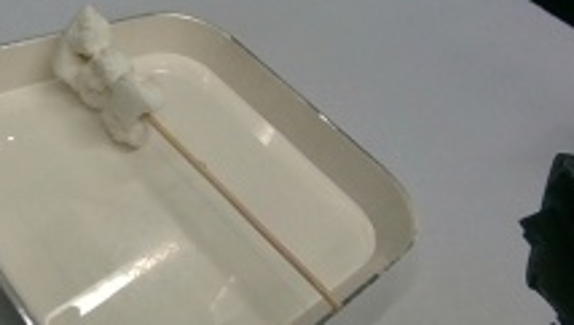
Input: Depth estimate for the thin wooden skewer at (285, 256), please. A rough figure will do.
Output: Close to 21 cm.
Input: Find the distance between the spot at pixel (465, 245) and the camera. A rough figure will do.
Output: 26 cm from the camera.
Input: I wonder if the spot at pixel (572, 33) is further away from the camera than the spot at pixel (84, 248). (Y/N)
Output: Y
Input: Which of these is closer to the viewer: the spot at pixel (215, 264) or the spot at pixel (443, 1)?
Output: The closer one is the spot at pixel (215, 264).
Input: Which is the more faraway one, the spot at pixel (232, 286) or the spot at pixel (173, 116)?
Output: The spot at pixel (173, 116) is farther.
